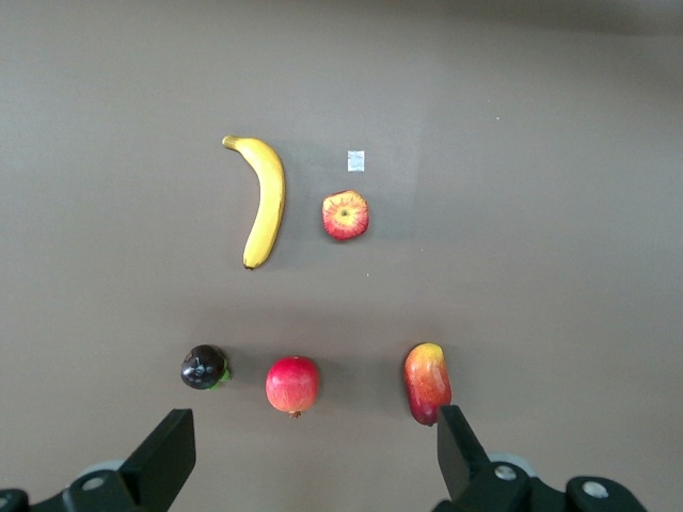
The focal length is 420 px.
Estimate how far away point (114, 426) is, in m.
0.643
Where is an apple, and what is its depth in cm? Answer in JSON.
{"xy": [345, 208], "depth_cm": 55.5}
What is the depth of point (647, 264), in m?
0.626
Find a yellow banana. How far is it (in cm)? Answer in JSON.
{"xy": [259, 155], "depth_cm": 57.3}
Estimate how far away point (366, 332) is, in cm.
63.2
